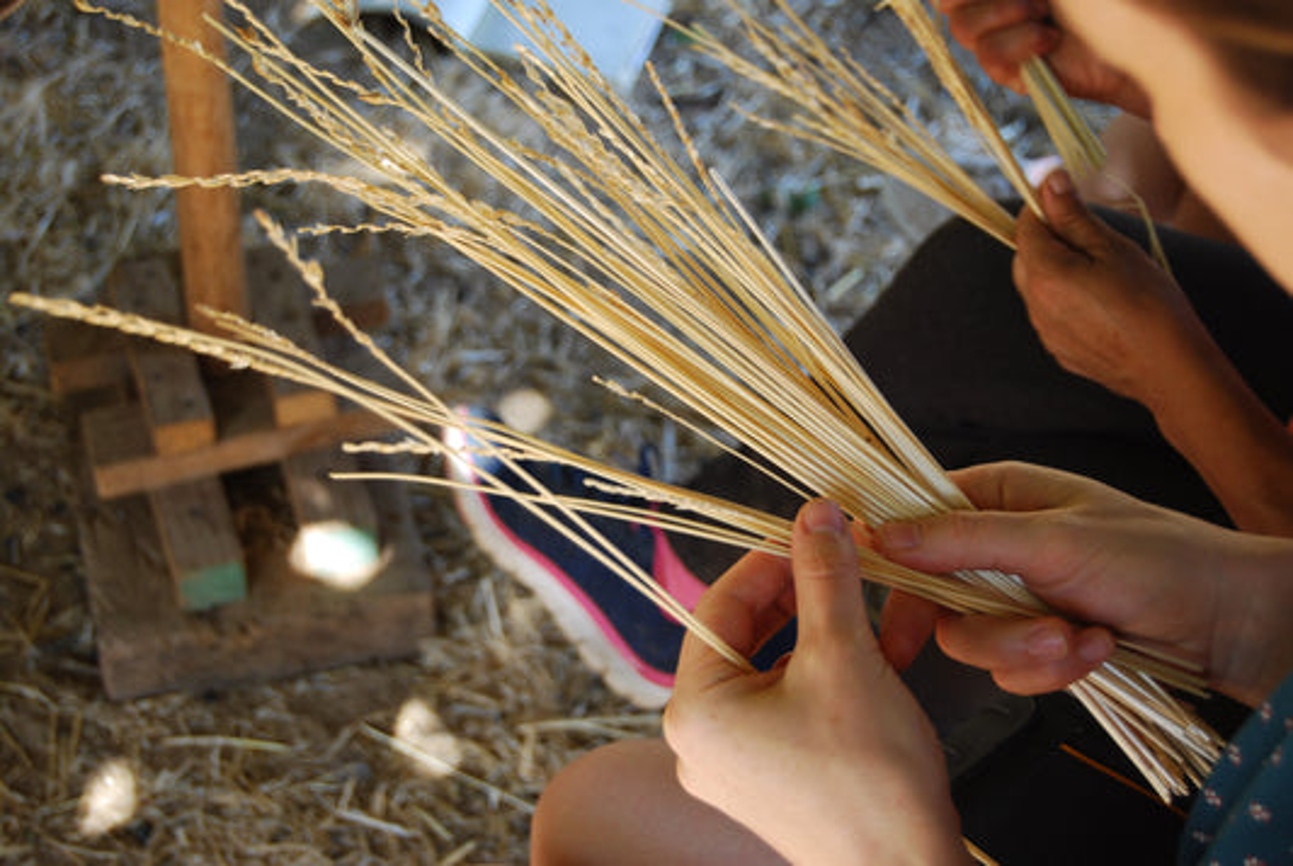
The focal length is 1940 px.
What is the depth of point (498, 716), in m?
1.241
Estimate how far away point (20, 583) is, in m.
1.236
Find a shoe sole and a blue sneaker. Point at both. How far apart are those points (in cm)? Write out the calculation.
Shoe sole: pixel (556, 597), depth ≈ 124.7 cm
Blue sneaker: pixel (585, 578), depth ≈ 123.1 cm
Difference in the image plane ≈ 2.4 cm
Depth difference = 124.7 − 123.1 = 1.6 cm
Total distance = √(difference in the image plane² + depth difference²) = √(2.4² + 1.6²) = 2.9 cm
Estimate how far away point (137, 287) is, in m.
1.157
